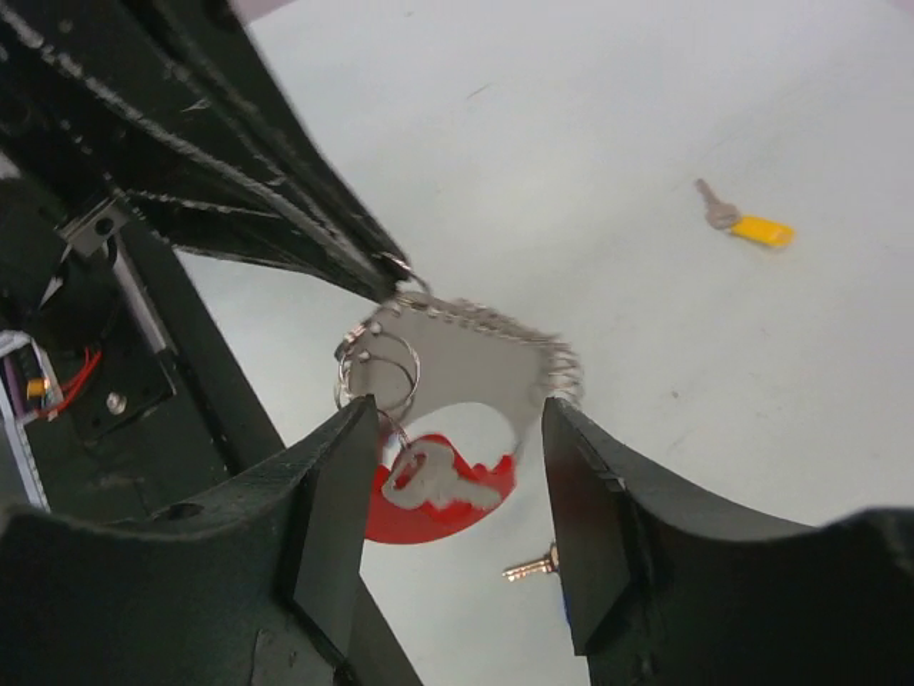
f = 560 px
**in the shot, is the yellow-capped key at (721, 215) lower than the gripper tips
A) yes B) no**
B

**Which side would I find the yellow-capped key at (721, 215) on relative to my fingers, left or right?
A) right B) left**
A

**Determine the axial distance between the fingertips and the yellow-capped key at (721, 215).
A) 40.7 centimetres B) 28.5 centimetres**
B

